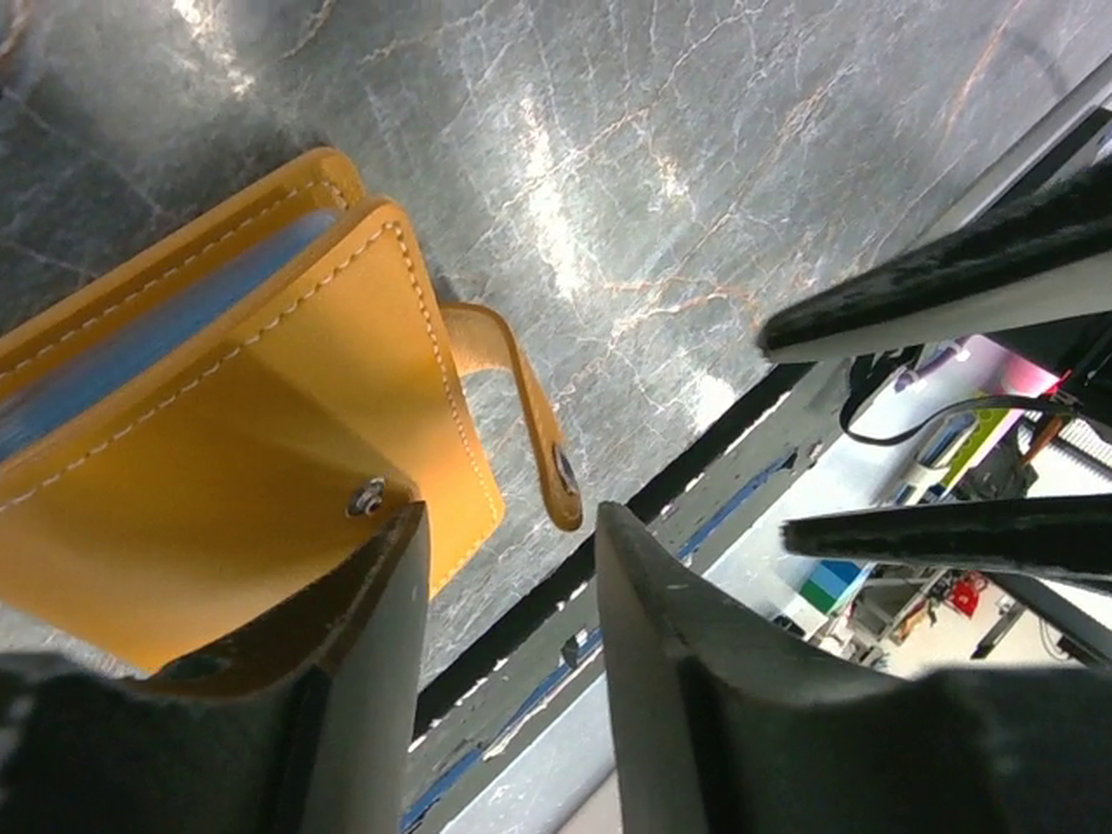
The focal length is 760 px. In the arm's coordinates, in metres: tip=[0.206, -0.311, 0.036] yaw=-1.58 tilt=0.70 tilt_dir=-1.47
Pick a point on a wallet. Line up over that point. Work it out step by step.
Wallet: pixel (207, 436)
Where the gripper would land: (474, 477)
Offset right in the picture ≈ -0.045 m
Offset up in the picture ≈ 0.050 m
Picture right, in the arm's axes = (cos(yaw), sin(yaw)) = (cos(-1.58), sin(-1.58)) = (-0.009, -1.000)
Picture up, in the arm's axes = (-sin(yaw), cos(yaw)) = (1.000, -0.009)
Move = offset right × picture right + offset up × picture up = -0.045 × (-0.009, -1.000) + 0.050 × (1.000, -0.009) = (0.050, 0.045) m
New position = tip + move = (0.206, -0.311) + (0.050, 0.045) = (0.256, -0.266) m
Length of the move = √(0.050² + 0.045²) = 0.067 m
Lined up before the move (within 0.02 m)? 0.067 ≥ 0.02, so no
